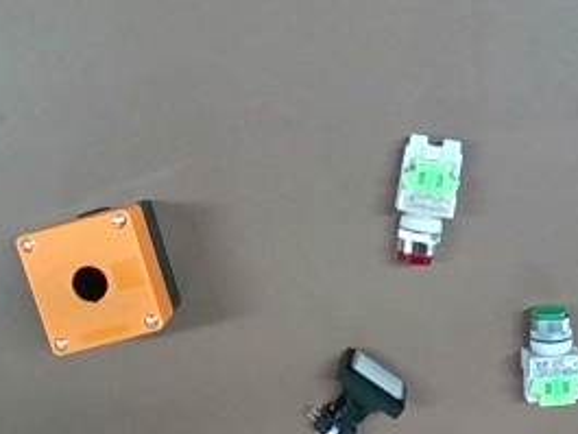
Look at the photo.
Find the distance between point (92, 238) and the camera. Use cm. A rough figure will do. about 51 centimetres
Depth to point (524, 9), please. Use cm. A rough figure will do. about 54 centimetres
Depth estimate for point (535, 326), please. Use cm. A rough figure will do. about 55 centimetres
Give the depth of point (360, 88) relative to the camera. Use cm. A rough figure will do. about 56 centimetres
